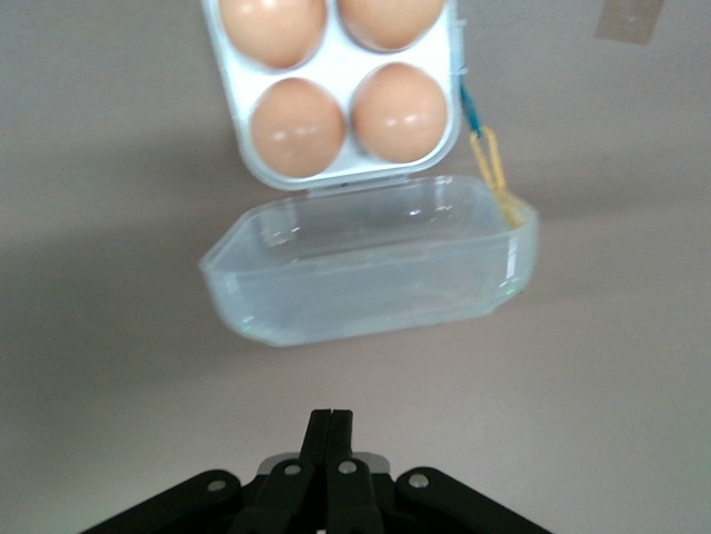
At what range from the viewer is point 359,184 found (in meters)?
0.23

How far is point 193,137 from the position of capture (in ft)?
0.75

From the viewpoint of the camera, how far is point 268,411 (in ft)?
1.03

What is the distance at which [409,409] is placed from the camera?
0.32 meters

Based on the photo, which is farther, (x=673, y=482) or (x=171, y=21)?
(x=673, y=482)

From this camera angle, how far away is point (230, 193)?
243 millimetres

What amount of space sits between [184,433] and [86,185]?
0.620 ft

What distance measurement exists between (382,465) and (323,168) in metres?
0.22

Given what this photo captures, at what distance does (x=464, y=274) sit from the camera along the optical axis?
159 mm

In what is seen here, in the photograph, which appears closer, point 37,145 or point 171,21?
point 171,21

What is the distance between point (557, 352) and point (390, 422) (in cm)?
13.2

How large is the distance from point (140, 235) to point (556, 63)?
0.25m

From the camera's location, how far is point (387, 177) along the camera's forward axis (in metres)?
0.23

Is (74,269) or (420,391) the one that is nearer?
(74,269)

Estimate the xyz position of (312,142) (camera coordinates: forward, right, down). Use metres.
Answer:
(0.179, -0.019, -0.054)

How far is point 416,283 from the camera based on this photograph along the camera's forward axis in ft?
0.50

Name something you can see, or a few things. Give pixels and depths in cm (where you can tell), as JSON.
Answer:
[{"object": "orange-brown egg", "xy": [399, 112], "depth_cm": 17.5}, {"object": "transparent lid", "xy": [373, 272]}]

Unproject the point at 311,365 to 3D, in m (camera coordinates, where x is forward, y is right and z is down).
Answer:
(0.299, -0.033, 0.065)
